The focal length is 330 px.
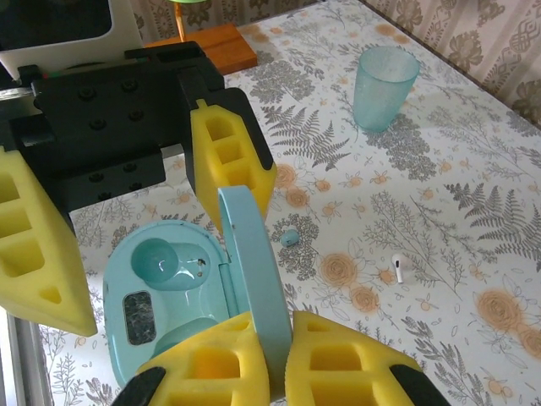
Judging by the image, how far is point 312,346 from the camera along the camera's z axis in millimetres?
70

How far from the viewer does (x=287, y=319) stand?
2.95 inches

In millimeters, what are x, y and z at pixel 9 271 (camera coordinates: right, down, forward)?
(-79, 21, 98)

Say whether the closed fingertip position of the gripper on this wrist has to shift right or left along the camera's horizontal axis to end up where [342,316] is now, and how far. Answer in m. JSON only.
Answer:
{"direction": "right", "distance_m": 0.072}

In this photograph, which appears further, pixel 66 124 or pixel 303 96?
pixel 303 96

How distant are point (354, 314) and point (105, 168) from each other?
0.948 feet

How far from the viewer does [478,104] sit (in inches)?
20.55

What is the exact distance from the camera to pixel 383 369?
0.200ft

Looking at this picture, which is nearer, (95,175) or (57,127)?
(57,127)

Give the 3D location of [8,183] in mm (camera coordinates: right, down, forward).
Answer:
(-88, -6, 108)

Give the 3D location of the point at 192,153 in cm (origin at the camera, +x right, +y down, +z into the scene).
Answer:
(-3.6, -2.2, 14.9)

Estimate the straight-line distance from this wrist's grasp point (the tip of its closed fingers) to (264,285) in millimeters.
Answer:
24

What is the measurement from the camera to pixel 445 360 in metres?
0.32

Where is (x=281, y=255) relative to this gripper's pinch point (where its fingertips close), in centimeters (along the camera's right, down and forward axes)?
(0.9, 2.5, 29.2)

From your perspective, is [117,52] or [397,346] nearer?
[117,52]

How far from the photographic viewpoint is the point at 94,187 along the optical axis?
0.15m

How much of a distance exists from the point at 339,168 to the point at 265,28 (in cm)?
36.7

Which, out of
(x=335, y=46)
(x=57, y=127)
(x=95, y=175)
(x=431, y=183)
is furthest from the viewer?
(x=335, y=46)

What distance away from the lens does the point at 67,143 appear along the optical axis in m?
0.13

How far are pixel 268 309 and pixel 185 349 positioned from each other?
0.02m

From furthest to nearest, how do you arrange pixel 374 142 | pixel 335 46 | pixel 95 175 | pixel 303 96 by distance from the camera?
pixel 335 46, pixel 303 96, pixel 374 142, pixel 95 175

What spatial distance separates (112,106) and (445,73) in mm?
593

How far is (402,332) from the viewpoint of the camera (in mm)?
337

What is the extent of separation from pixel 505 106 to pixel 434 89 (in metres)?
0.11

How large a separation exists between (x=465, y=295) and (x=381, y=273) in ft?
0.30

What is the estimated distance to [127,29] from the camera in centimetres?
13.5

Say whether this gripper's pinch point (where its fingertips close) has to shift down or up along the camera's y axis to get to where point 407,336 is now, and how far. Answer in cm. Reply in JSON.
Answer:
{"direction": "down", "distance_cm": 10.1}
